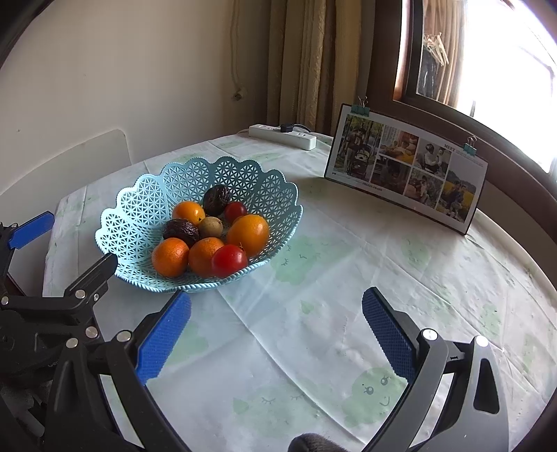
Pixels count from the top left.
Question: Which lies at the greater depth: the photo card at 407,171 or the counter at 348,278?
Answer: the photo card

Question: Please report the distance between the lens and the curtain at 313,62. Measure in millimetres. Roughly is fine.
Answer: 576 millimeters

Question: Find the distance between the white power strip at 281,136 and the camera. Measure in millimetres. Roughly is fine.
Answer: 505 millimeters

Question: Estimate the camera's range to the pale blue lattice basket at 139,212. Measure in millimetres. Roughly is fine.
Answer: 230 millimeters

Question: Judge whether the small greenish-brown fruit at 210,226 lies more than 140 millimeters away from the camera. (yes/no)
Answer: yes

